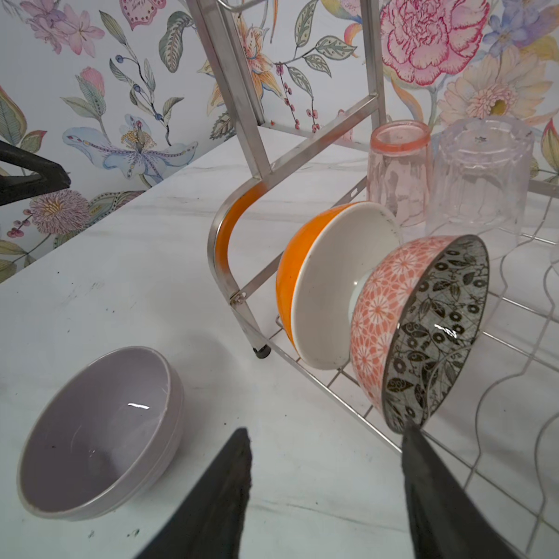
(1) Would the gripper have to move left or right to meet the tumblers at pixel <478, 178>? Reply in plain English.
Solution: Right.
(2) Would the gripper have to move left or right to meet the grey bowl at pixel <101, 431>? Reply in plain English.
Solution: Left.
(3) How far does the TCP still need to travel forward to reach the level of the tumblers at pixel <478, 178>? Reply in plain English.
Solution: 180 millimetres from the fingertips.
